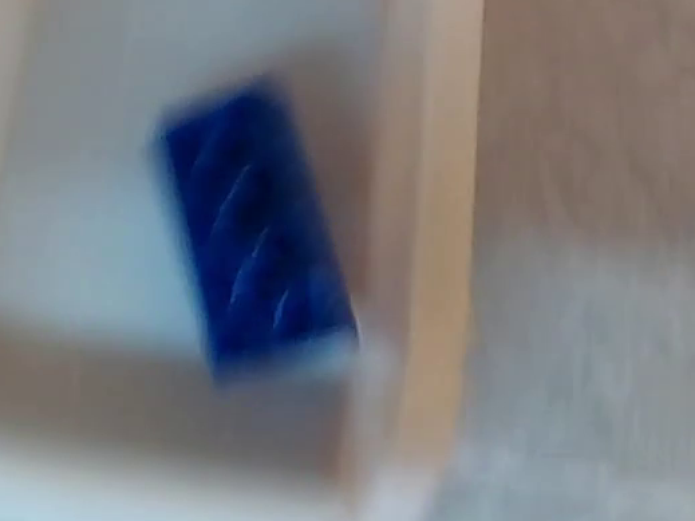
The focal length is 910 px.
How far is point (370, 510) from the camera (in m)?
0.166
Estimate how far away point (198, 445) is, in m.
0.224
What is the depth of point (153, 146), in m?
0.238
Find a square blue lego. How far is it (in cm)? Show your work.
Pixel: (271, 289)
Edges: (216, 99), (286, 355)
Apparent size = √((286 − 216)² + (355 − 99)²) = 265 px
Real size ≈ 6.3 cm
Depth = focal length × real size / apparent size = 910 × 6.3 / 265 = 21.6 cm
